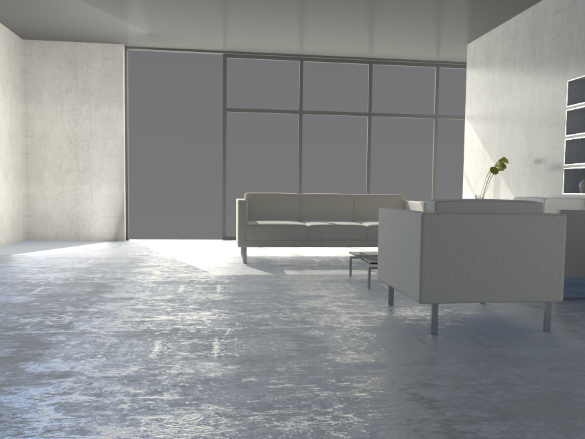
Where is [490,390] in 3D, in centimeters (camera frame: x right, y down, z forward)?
(70, 60, 205)

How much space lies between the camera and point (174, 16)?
249 inches

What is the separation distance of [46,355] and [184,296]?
141cm

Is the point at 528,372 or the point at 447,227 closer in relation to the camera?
the point at 528,372

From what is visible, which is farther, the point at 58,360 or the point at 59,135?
the point at 59,135

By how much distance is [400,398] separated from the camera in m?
1.98

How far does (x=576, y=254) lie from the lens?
3.75 meters

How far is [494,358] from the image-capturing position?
2448 millimetres

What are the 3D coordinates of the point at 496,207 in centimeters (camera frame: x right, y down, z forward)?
(101, -6, 291)

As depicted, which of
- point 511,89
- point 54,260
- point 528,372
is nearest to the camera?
point 528,372

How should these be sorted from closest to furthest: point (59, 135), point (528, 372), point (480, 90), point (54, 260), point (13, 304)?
1. point (528, 372)
2. point (13, 304)
3. point (54, 260)
4. point (480, 90)
5. point (59, 135)

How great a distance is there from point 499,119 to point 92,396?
18.1ft

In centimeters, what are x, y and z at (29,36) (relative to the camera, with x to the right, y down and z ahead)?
(-319, -222, 731)

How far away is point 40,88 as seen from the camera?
750 cm

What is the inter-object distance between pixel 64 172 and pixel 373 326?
5.74 meters

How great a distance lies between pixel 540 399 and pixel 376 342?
87cm

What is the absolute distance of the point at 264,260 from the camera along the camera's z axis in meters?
5.75

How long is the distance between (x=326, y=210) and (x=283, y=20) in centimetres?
209

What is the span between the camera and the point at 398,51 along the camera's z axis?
7.67 meters

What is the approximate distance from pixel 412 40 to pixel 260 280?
4020mm

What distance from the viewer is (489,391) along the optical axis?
2045mm

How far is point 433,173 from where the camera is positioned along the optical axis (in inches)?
327

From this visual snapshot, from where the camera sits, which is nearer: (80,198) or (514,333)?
(514,333)
